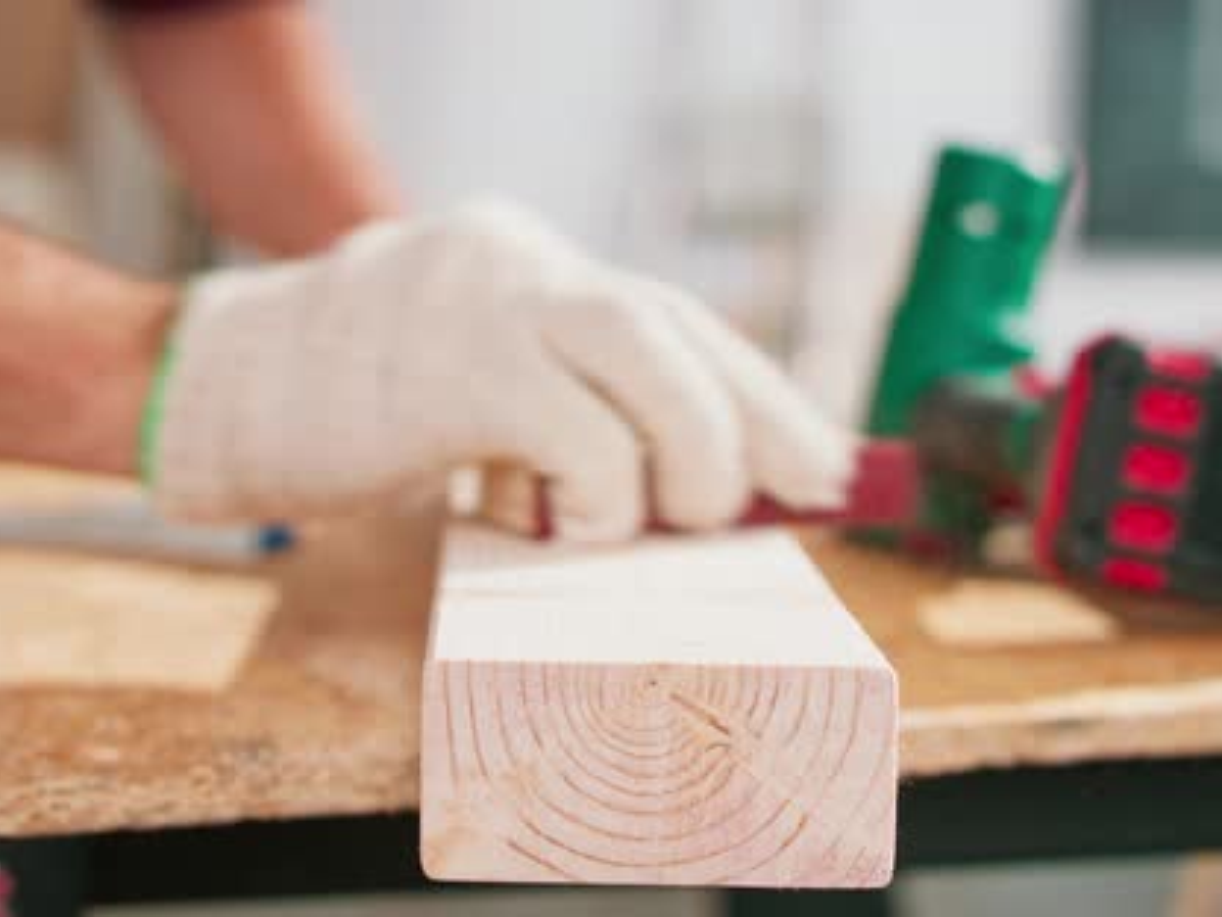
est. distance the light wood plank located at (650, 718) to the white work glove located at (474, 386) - 169 millimetres
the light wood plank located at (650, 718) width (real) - 89 millimetres
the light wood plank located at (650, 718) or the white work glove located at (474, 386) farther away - The white work glove
